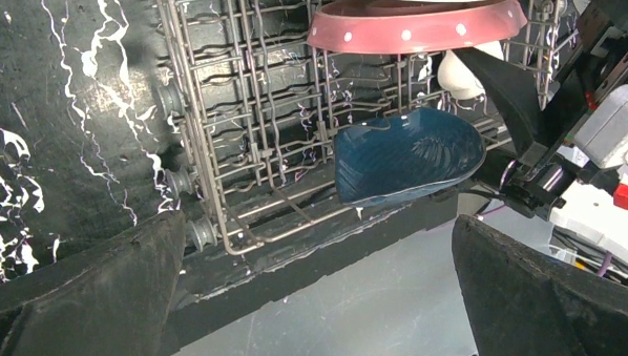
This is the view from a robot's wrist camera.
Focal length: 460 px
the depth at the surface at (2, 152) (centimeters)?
37.5 centimeters.

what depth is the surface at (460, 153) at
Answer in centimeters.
48.3 centimeters.

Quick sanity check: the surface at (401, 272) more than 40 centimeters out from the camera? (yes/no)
Yes.

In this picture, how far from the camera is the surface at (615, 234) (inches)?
20.9 inches.

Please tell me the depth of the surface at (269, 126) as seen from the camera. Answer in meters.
0.491 meters.

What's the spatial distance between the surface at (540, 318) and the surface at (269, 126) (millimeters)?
421 millimeters.

